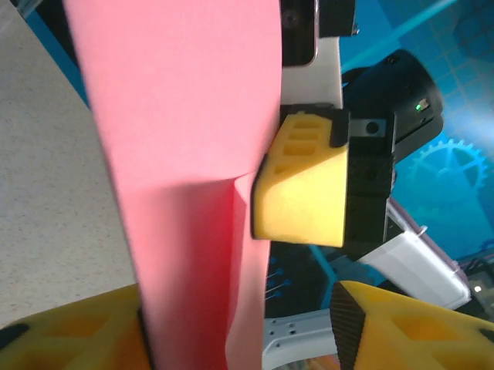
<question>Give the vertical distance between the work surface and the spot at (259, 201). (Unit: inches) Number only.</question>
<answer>14.3</answer>
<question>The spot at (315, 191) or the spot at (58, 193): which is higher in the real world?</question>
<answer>spot at (315, 191)</answer>
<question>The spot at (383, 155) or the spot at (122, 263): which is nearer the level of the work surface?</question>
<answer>spot at (122, 263)</answer>
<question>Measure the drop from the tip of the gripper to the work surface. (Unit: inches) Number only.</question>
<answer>13.5</answer>
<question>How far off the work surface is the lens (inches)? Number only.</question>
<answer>15.2</answer>
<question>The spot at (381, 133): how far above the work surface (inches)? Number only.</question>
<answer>16.2</answer>
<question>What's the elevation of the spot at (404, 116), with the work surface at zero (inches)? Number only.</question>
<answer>17.3</answer>
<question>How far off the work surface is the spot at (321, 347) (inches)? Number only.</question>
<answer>9.8</answer>
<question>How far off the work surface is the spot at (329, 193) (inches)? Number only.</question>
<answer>14.9</answer>
